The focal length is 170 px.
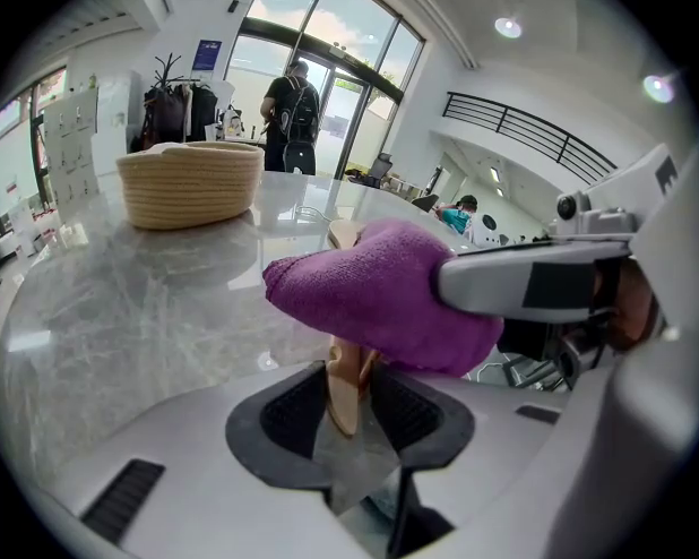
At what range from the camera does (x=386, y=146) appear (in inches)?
135.20

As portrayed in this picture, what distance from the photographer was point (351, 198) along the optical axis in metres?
0.489

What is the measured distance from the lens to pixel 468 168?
188.71 inches

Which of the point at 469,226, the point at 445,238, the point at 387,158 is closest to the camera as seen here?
the point at 445,238

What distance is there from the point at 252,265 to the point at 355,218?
255mm

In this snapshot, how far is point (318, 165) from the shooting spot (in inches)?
123.22

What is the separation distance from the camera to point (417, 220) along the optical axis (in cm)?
58.2

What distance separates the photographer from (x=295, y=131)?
1143mm

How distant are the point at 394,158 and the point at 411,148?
2.029 ft

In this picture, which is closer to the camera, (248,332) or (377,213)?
(248,332)

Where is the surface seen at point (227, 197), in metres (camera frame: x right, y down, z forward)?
(-0.149, -0.101, 0.171)

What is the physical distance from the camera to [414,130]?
3.280 metres

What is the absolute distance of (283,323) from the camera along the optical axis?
12.6 centimetres

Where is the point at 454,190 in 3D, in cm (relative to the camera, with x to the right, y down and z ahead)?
(403.1, -340.6, 557.6)

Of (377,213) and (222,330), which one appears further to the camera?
(377,213)

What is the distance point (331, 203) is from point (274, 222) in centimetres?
19.6

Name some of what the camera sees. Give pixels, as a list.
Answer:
- hanger (342, 386)
- bunched cloth (374, 292)
- woven basket (192, 182)
- person (276, 103)

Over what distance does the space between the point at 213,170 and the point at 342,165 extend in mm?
3979
